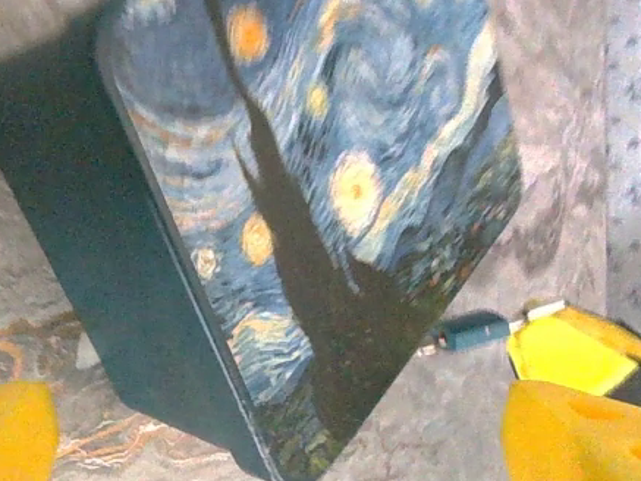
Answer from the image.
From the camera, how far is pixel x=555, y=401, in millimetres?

85 mm

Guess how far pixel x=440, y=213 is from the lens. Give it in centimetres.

20.0 cm

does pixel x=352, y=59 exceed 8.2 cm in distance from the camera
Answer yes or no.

Yes

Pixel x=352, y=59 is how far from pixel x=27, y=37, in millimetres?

97 mm

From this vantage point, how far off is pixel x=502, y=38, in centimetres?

41.9 cm

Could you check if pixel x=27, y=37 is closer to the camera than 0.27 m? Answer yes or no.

Yes

